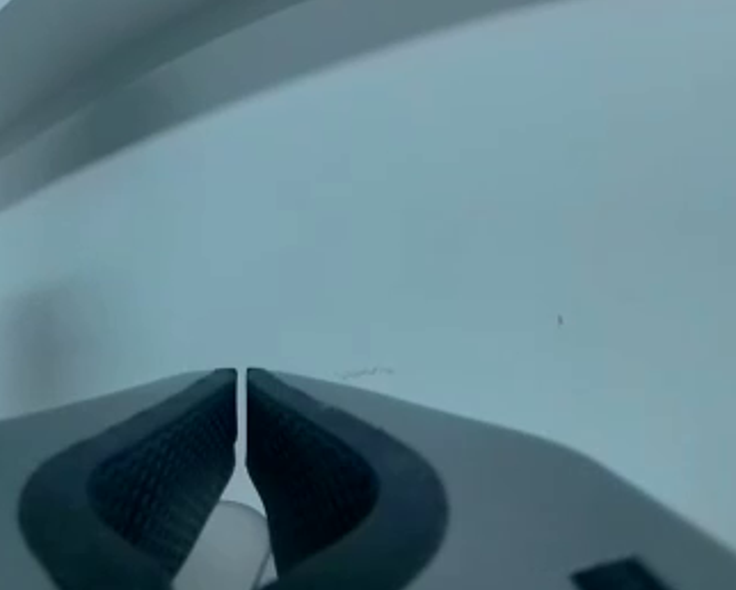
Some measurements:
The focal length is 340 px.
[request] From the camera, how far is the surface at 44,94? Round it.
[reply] Around 28 cm.
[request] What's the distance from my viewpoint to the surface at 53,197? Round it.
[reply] Depth: 31 cm.
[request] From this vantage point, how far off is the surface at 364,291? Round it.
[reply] I'd say 31 cm.
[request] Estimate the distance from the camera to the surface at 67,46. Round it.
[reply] Around 23 cm.
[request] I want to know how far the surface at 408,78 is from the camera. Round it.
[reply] Around 29 cm.
